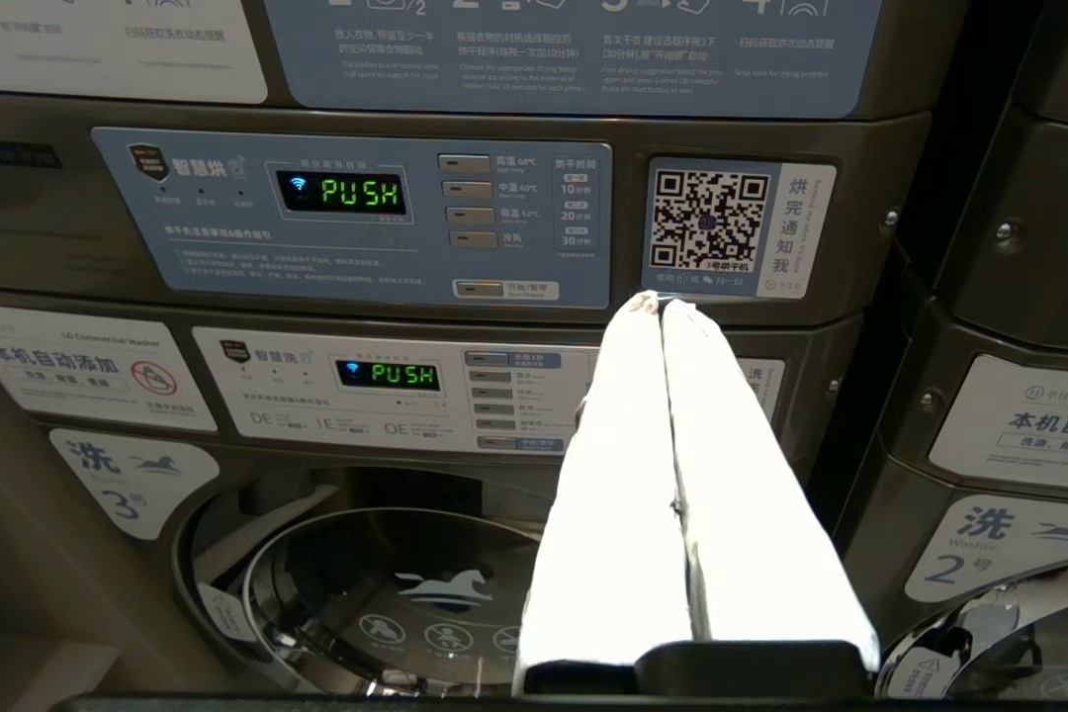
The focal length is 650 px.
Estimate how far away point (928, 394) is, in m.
0.461
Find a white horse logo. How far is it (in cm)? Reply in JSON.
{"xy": [435, 591], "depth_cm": 65.7}
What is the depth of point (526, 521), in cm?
56.5
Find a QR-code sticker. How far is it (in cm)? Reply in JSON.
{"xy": [707, 201], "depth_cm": 35.8}
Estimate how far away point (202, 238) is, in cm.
38.4
